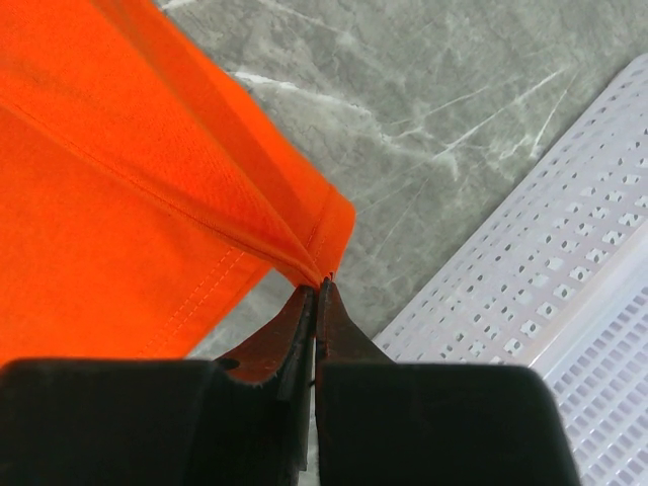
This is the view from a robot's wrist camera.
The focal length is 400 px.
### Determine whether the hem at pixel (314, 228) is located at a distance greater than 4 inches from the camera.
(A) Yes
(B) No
A

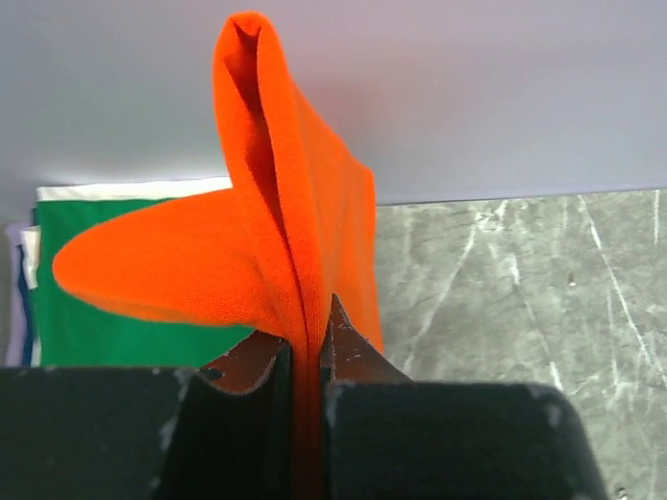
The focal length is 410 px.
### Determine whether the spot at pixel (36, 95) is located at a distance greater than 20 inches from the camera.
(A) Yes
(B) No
B

